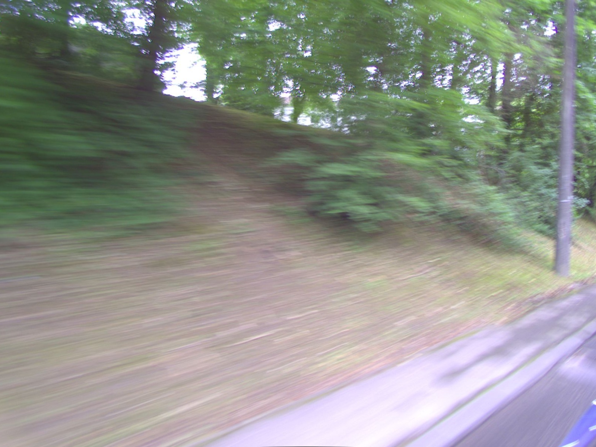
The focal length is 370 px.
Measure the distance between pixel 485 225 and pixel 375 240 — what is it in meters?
4.78

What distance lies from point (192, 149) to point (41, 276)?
391 cm

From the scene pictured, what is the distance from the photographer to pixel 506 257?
8858 mm

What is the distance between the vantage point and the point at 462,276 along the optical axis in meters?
6.83

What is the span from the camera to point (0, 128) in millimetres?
3991

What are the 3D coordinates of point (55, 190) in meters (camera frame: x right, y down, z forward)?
(-2.57, -0.33, 3.99)

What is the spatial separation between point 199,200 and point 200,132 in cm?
272

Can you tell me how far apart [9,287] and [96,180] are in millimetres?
1854

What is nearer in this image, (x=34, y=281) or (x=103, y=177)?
(x=34, y=281)

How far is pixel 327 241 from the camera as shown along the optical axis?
6.08 metres

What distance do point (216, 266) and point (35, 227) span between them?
1.88 m

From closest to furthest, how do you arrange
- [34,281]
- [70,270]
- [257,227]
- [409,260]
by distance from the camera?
[34,281] < [70,270] < [257,227] < [409,260]

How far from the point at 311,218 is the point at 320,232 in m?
0.35

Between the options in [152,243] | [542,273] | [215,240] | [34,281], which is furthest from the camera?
[542,273]

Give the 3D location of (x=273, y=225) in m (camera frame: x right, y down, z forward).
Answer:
(-0.38, 0.02, 5.84)

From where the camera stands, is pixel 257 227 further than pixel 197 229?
Yes

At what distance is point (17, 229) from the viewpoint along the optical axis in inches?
147

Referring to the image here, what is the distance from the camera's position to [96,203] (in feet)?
14.5

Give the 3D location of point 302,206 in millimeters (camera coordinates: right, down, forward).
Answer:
(86, -292, 6525)

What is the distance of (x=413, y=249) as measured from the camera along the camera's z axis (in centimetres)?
740

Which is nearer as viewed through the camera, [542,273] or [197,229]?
[197,229]

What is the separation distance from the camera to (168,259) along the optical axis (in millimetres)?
4269

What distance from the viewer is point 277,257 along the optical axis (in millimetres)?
5102
